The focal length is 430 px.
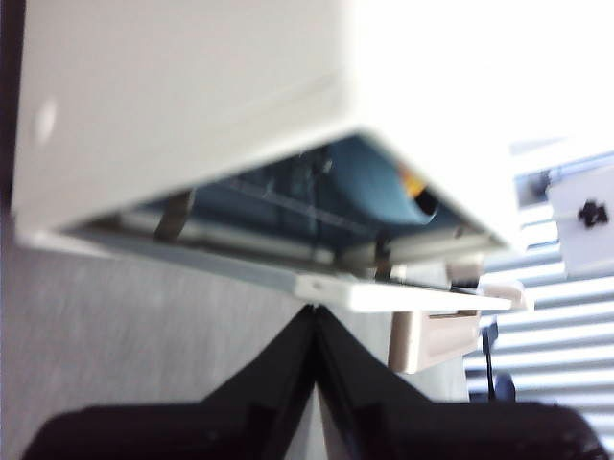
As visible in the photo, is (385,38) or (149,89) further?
(149,89)

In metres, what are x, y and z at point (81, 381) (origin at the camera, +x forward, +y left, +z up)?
(0.241, 0.128, -0.083)

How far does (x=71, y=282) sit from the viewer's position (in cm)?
24.7

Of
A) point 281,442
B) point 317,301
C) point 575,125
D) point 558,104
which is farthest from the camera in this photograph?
point 575,125

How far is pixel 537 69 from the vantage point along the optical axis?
0.850 m

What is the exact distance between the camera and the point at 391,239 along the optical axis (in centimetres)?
38.7

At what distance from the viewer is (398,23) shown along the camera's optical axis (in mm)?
143

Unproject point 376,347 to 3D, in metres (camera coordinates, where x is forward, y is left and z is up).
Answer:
(0.578, -0.083, -0.155)

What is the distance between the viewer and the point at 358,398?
0.261ft

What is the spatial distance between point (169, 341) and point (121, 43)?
7.73 inches

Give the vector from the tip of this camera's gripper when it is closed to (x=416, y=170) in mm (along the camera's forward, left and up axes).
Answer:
(30, -35, 51)

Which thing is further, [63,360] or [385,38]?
[63,360]

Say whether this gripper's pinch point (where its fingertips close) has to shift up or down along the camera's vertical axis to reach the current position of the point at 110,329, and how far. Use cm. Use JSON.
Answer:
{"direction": "down", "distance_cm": 2.9}

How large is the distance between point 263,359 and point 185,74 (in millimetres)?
100

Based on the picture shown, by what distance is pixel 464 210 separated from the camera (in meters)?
0.206

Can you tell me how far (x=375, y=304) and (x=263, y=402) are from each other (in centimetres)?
5.7

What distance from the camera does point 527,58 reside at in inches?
31.65

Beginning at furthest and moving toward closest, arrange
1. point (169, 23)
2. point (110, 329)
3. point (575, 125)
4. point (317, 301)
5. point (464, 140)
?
point (575, 125), point (110, 329), point (464, 140), point (169, 23), point (317, 301)

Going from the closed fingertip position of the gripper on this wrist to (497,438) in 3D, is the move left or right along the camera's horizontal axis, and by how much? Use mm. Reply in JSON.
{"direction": "right", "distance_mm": 21}

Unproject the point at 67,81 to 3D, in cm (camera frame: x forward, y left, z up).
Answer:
(18.6, 10.5, 6.3)

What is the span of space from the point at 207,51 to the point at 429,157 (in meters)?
0.086

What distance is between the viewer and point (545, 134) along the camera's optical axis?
1.194 meters

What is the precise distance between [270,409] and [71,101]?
16.8 cm

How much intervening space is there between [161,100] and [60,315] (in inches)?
6.01

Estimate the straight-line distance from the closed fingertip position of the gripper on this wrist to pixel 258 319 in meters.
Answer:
0.268

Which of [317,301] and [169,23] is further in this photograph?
[169,23]

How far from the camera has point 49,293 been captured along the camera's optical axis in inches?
9.30
